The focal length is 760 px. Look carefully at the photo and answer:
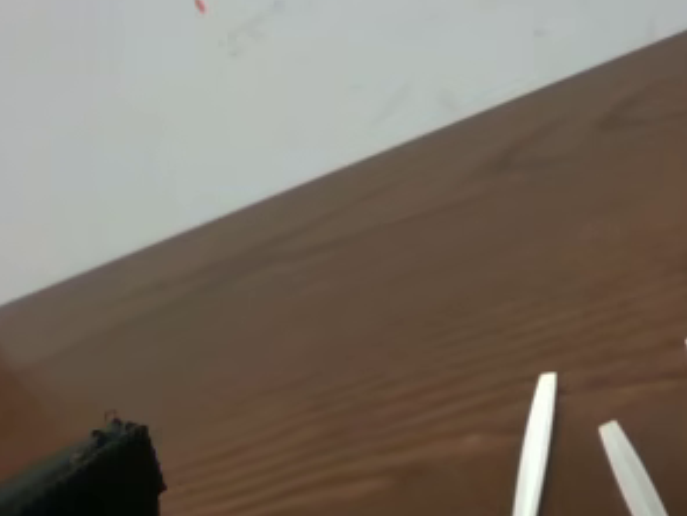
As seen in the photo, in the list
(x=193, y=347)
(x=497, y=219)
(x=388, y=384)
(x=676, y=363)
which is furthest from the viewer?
(x=193, y=347)

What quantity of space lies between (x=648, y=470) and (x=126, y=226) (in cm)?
52.3

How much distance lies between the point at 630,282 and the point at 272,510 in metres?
0.199

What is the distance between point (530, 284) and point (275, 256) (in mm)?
231

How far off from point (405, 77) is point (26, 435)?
1.159 feet

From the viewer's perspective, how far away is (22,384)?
0.610 m

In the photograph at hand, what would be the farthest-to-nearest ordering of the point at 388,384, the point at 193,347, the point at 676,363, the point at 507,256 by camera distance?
the point at 193,347, the point at 507,256, the point at 388,384, the point at 676,363

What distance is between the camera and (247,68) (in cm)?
59.6

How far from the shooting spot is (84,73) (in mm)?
616

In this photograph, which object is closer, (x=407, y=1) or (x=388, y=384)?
(x=388, y=384)

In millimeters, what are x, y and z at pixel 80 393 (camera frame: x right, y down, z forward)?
(-169, 89, 554)

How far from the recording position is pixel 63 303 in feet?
2.308

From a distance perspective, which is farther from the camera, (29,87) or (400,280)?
(29,87)

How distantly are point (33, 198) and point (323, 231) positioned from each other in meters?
0.267

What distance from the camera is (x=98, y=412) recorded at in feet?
1.711

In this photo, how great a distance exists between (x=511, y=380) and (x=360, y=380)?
91 millimetres

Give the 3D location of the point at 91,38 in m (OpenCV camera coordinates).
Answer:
(-0.183, -0.165, 0.600)

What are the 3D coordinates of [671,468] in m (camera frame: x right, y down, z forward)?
(0.122, 0.079, 0.269)

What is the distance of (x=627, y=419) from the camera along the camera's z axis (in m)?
0.296

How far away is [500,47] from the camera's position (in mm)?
556

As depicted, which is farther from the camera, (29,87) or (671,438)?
(29,87)

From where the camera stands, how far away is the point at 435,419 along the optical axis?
1.168 ft

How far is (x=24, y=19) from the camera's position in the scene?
0.600 meters
